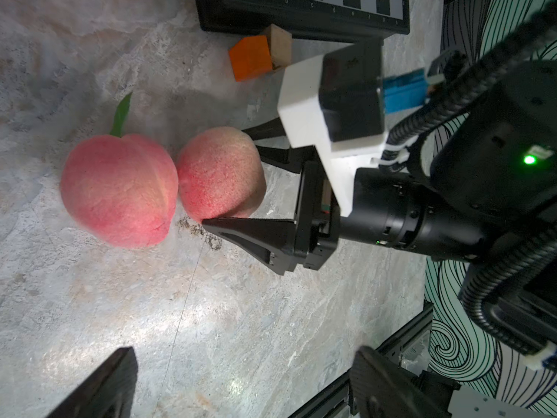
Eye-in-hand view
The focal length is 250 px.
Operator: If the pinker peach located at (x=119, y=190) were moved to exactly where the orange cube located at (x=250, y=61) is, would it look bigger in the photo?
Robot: No.
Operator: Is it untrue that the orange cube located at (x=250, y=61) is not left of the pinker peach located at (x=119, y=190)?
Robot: No.
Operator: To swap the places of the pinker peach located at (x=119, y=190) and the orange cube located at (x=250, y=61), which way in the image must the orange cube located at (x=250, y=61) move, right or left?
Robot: Left.
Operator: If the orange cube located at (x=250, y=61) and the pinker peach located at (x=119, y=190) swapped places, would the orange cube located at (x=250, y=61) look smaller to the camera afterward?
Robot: No.
